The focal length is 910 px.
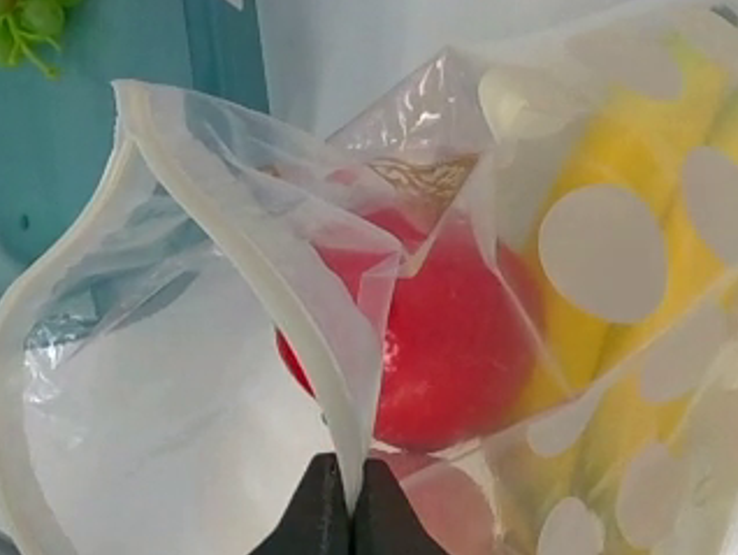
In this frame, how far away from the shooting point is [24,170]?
19.21 inches

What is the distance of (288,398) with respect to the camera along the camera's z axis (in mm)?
424

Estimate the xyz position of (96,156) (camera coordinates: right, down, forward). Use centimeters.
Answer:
(-13.9, -6.1, 46.7)

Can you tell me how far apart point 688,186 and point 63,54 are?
0.33 metres

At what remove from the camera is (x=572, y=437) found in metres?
0.25

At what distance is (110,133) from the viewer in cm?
46.3

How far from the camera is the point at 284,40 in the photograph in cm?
42.1

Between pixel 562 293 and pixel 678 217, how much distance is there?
48mm

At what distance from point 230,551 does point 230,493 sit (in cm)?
3.0

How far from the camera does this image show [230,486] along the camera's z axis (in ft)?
1.44

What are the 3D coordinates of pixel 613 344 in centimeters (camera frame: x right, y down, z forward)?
(6.8, 1.9, 25.4)

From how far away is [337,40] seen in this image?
1.344 feet

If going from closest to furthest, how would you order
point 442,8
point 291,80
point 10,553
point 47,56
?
point 442,8 < point 291,80 < point 47,56 < point 10,553

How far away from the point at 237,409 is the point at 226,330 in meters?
0.04

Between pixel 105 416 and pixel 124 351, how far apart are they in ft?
0.12

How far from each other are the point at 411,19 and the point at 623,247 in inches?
6.96

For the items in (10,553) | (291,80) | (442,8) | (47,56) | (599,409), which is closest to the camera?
(599,409)

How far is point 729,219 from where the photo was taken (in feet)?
0.91

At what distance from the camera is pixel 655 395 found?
10.41 inches

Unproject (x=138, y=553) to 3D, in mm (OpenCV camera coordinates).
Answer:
(-122, 145, 466)

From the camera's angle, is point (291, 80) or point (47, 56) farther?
point (47, 56)

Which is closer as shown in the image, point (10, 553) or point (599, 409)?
point (599, 409)
